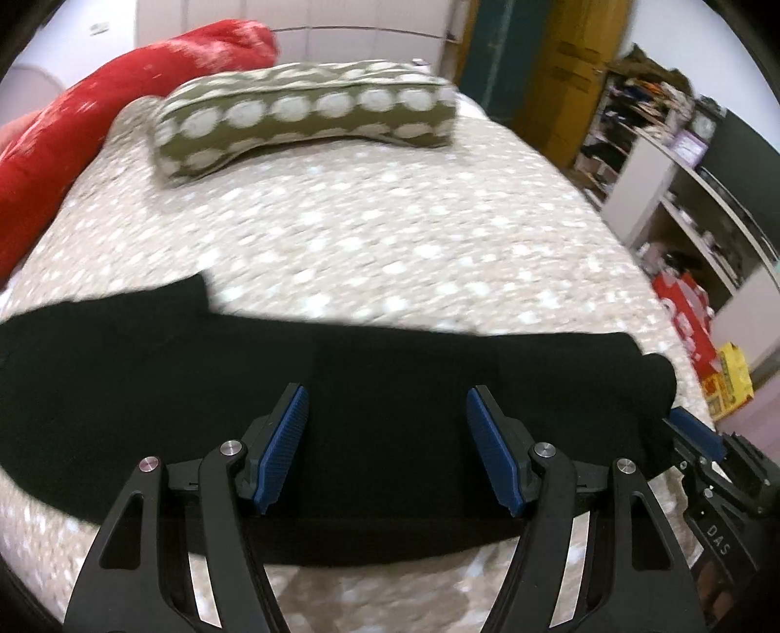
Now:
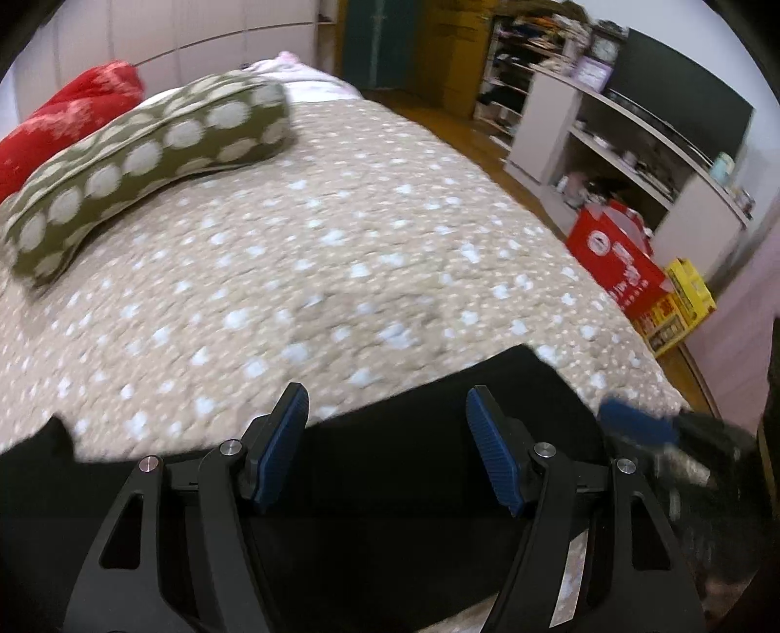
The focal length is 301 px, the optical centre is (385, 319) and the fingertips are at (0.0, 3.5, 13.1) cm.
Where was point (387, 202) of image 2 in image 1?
[535, 210]
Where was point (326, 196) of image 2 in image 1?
[491, 191]
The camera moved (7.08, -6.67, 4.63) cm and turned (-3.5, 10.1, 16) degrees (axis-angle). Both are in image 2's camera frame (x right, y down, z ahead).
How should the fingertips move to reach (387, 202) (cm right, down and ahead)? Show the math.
Same point in image 1: (535, 210)
Lens distortion: too large to triangulate
Depth by eye ≈ 24.6 cm
Right of the camera ≈ 0.1 cm
Down from the camera ≈ -10.1 cm
From the fingertips = (right, down, depth) − fingertips = (0.1, -10.1, 24.6) − (0.0, 3.5, 13.1) = (0.1, -13.6, 11.5) cm
Between the fingers? no
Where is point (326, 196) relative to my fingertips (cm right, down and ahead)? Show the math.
Same point in image 1: (491, 191)
Lens distortion: too large to triangulate
Depth by eye ≈ 25.1 cm
Right of the camera ≈ -5.3 cm
Down from the camera ≈ -11.1 cm
From the fingertips = (right, down, depth) − fingertips = (-5.3, -11.1, 25.1) − (0.0, 3.5, 13.1) = (-5.3, -14.6, 12.0) cm
Between the fingers? no
